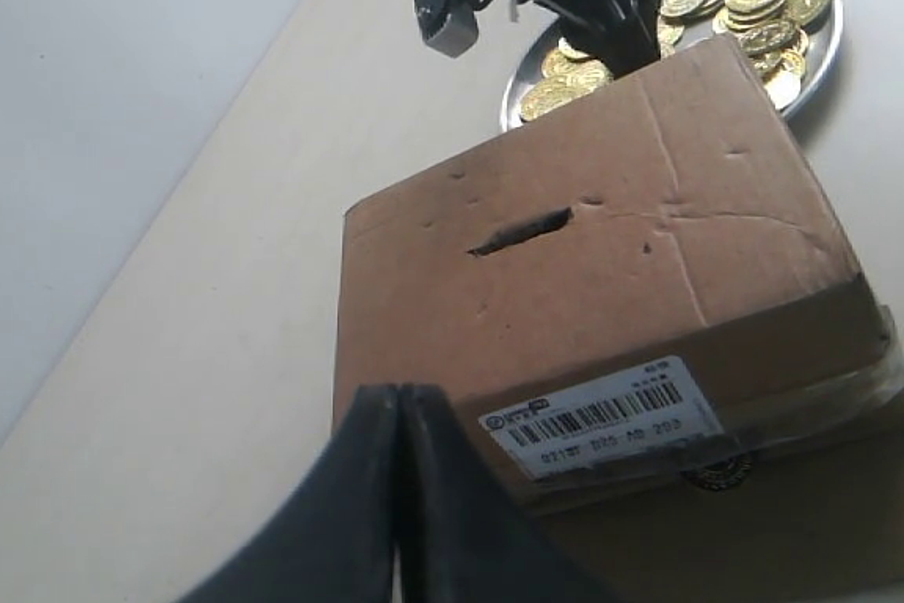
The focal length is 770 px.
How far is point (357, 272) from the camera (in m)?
0.36
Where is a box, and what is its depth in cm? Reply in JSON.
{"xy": [626, 285], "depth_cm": 27.1}
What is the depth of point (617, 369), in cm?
26.1
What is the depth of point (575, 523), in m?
0.34
